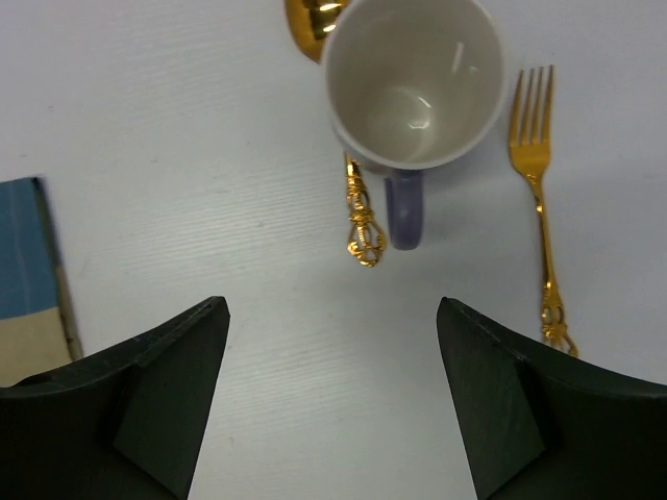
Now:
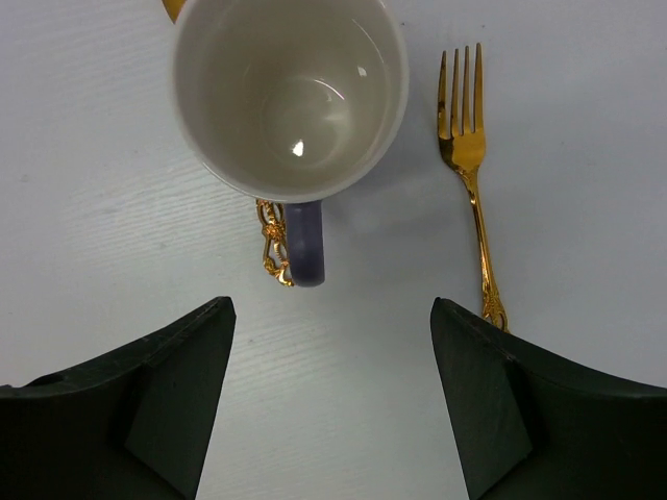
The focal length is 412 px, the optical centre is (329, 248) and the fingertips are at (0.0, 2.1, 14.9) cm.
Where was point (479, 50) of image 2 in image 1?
[552, 71]
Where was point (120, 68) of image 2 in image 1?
[245, 74]
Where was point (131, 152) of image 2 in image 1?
[245, 143]
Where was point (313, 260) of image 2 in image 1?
[413, 228]
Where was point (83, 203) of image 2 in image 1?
[200, 183]
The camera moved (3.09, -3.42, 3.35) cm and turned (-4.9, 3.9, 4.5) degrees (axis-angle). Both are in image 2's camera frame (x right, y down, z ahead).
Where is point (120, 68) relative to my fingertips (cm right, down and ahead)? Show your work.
Same point in image 1: (245, 74)
Lens distortion: small
Corrected for the turn = (245, 74) rotated by (4.9, -3.9, -4.5) degrees = (195, 36)
Disparity in x = 195 − 120 = 75 px
Pixels from centre = 195 − 329 = -134 px
Depth = (focal length × move right − pixels from centre × move ahead) / disparity = (412 × 3.09 − (-134) × 3.35) / 75 = (1273.08 − (-448.9)) / 75 = 1721.98 / 75 = 23.0 cm
Right of the camera ≈ -11.9 cm
Down from the camera ≈ -10.2 cm
Offset = (right, down, depth) − fingertips = (-11.9, -10.2, 23.0) − (0.0, 2.1, 14.9) = (-11.9, -12.3, 8.1) cm
Between the fingers? no
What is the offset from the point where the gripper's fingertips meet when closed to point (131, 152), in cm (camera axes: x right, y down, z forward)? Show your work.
Same point in image 1: (245, 143)
Lens distortion: small
Corrected for the turn = (245, 143) rotated by (4.9, -3.9, -4.5) degrees = (203, 111)
Disparity in x = 203 − 131 = 72 px
Pixels from centre = 203 − 329 = -126 px
Depth = (focal length × move right − pixels from centre × move ahead) / disparity = (412 × 3.09 − (-126) × 3.35) / 72 = (1273.08 − (-422.1)) / 72 = 1695.18 / 72 = 23.5 cm
Right of the camera = (x − centre x) × depth / focal length = (131 − 329) × 23.5 / 412 = -11.3 cm
Down from the camera = (y − centre y) × depth / focal length = (152 − 248) × 23.5 / 412 = -5.5 cm
Offset = (right, down, depth) − fingertips = (-11.3, -5.5, 23.5) − (0.0, 2.1, 14.9) = (-11.3, -7.6, 8.6) cm
Between the fingers? no
